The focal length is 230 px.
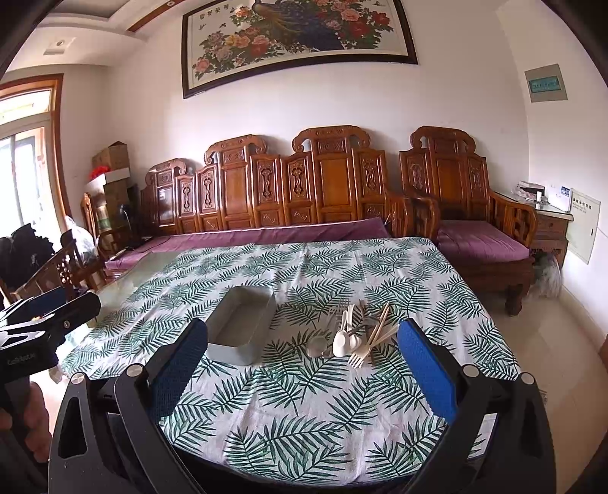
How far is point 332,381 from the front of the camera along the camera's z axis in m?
0.359

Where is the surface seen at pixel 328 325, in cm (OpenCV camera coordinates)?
(5.7, 14.9, 49.5)

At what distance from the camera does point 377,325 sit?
0.464 m

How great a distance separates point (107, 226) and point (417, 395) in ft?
7.589

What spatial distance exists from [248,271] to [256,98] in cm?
134.5

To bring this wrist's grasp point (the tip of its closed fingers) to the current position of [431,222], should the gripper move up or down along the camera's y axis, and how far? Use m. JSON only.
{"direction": "up", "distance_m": 0.188}

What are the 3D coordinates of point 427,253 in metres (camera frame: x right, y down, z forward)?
(0.437, -0.012, 0.738)

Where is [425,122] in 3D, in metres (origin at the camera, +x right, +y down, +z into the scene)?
(0.847, -0.923, 1.257)

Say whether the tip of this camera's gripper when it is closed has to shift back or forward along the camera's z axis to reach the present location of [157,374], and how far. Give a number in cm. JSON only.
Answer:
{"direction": "back", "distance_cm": 6.3}

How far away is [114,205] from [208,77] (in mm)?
1354

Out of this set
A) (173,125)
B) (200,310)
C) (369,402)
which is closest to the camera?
(369,402)

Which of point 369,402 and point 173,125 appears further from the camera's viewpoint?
point 173,125

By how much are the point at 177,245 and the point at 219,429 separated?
57.90 inches

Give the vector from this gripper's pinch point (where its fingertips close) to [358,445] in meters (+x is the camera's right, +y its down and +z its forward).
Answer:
(0.077, 0.227, 0.111)

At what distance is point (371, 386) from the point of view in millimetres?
336

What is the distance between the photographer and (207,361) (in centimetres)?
41.7

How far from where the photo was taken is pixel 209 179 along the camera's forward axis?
1.632 metres

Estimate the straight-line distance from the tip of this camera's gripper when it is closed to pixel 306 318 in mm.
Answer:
409

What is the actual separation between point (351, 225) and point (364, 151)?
0.517 metres

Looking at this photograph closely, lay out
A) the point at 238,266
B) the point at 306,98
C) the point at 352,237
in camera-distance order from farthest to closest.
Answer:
1. the point at 306,98
2. the point at 352,237
3. the point at 238,266

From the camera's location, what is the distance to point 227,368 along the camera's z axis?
401 mm

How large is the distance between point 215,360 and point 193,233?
1.487 meters

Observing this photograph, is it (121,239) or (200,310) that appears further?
(121,239)

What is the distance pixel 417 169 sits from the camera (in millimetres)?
1347

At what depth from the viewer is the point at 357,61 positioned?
1.164 metres

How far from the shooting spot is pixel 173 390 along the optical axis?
0.237 ft

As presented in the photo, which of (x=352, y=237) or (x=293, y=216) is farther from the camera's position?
(x=293, y=216)
